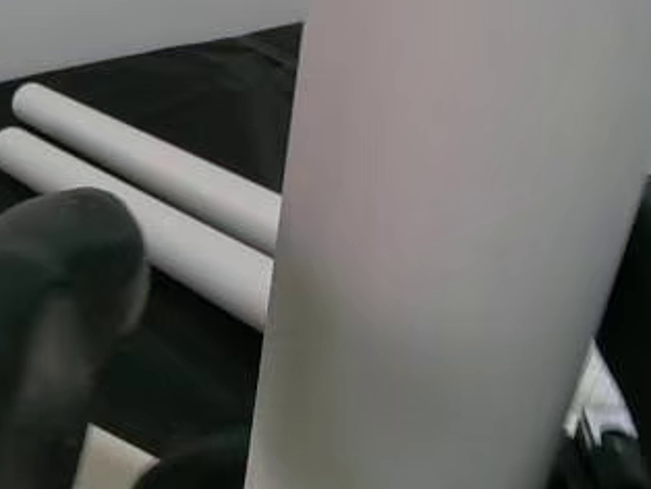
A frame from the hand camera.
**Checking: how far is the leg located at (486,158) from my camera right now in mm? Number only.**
73

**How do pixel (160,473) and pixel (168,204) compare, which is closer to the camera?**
pixel (160,473)

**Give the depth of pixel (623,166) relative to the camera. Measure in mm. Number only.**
74

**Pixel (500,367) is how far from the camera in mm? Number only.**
80

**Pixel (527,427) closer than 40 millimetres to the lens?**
no

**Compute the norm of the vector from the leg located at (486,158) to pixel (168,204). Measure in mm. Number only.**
371

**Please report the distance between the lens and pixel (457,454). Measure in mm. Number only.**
88

